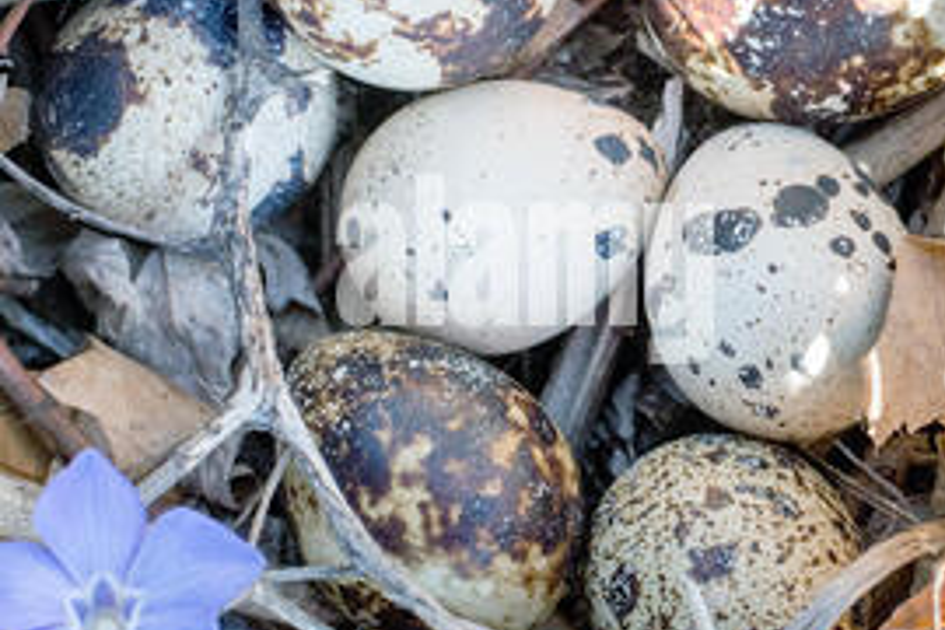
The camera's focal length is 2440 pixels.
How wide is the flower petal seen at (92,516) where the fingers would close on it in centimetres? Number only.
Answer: 1.0
